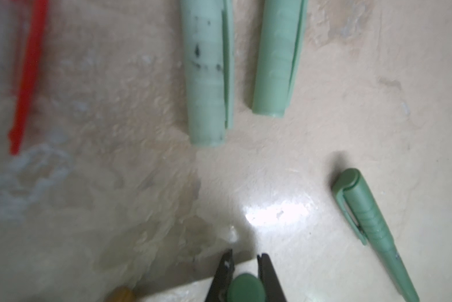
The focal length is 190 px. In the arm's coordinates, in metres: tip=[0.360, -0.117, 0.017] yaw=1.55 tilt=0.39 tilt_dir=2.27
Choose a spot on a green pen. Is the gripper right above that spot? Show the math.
Green pen: at (206, 4)
Spot straight below the gripper: (241, 259)
Error right in the image ≈ -0.015 m
Error up in the image ≈ 0.099 m
Image right, in the arm's axes = (cos(yaw), sin(yaw)) = (cos(1.55), sin(1.55)) = (0.021, 1.000)
Image up, in the arm's axes = (-sin(yaw), cos(yaw)) = (-1.000, 0.021)
Move = error right × image right + error up × image up = -0.015 × (0.021, 1.000) + 0.099 × (-1.000, 0.021) = (-0.099, -0.013) m
Goal = tip + move = (0.360, -0.117) + (-0.099, -0.013) = (0.261, -0.130) m
Distance to move = √((-0.099)² + (-0.013)²) = 0.100 m
Lined up (within 0.02 m)? 0.100 ≥ 0.02, so no
